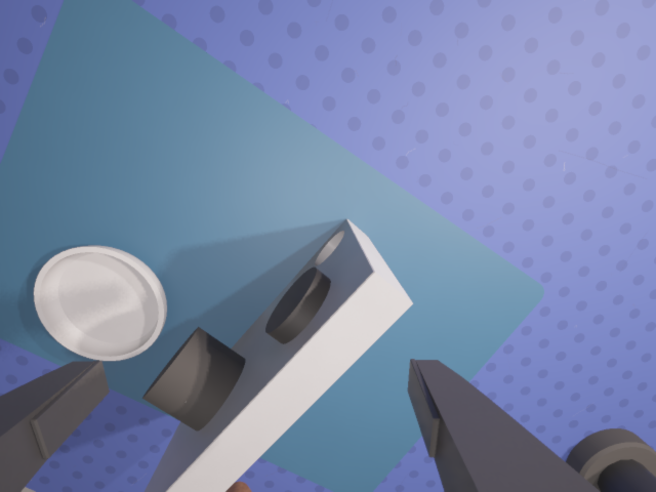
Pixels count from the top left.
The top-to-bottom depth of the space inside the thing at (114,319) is 1.3 cm.
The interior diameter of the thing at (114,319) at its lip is 9.6 cm.
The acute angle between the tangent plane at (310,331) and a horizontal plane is 88°.
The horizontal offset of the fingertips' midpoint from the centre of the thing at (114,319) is 17.1 cm.
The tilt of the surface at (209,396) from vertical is 61°.
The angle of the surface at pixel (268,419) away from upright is 90°.
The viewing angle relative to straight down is 15°.
